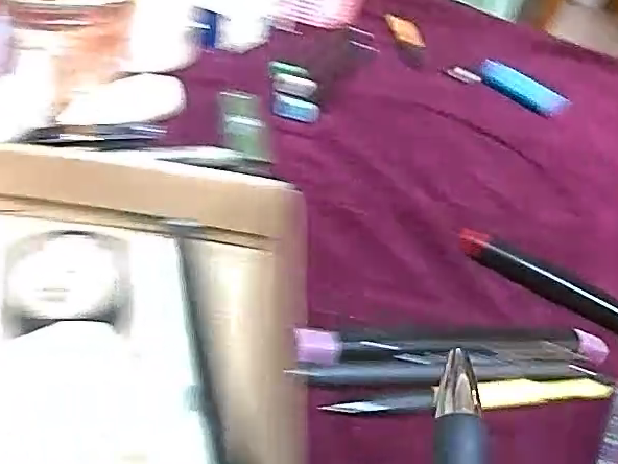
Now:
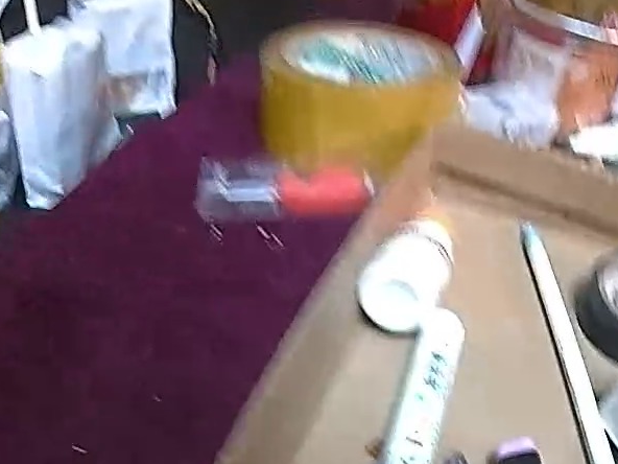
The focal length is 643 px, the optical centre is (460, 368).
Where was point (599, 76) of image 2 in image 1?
[99, 41]
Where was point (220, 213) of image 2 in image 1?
out of view
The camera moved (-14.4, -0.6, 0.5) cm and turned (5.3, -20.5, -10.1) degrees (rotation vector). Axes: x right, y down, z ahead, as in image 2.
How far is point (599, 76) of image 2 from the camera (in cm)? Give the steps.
Same point in image 1: (99, 41)
Lens distortion: too large to triangulate
Depth ≈ 34.2 cm
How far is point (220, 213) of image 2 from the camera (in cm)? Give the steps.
Same point in image 1: out of view, so can't triangulate
Depth ≈ 27.0 cm
